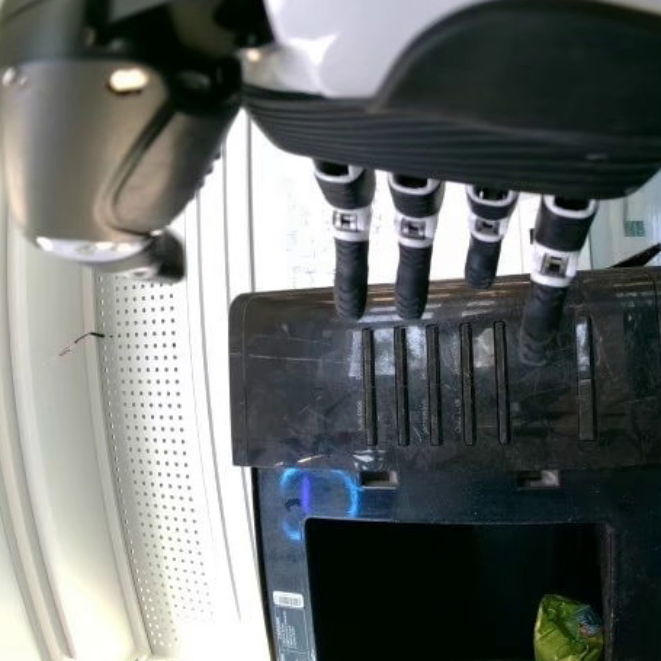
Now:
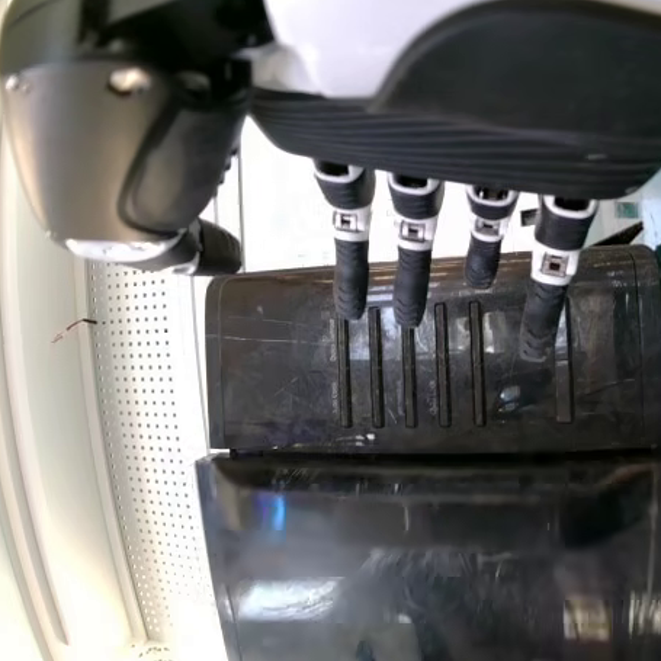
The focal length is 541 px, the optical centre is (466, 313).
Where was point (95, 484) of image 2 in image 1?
[100, 498]
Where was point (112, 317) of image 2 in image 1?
[120, 331]
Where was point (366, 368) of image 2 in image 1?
[392, 386]
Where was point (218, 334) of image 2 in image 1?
[242, 353]
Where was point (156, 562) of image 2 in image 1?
[161, 577]
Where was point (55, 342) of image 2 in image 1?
[63, 355]
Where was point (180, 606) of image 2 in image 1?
[186, 621]
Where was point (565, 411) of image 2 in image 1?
[588, 429]
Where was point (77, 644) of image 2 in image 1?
[81, 657]
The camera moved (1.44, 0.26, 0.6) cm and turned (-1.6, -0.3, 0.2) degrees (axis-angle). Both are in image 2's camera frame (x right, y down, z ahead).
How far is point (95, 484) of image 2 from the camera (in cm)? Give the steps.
In image 1: (100, 498)
Lens distortion: too large to triangulate
Depth by eye ≈ 60.7 cm
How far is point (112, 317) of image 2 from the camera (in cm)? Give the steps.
In image 1: (120, 331)
Lens distortion: too large to triangulate
Depth by eye ≈ 63.2 cm
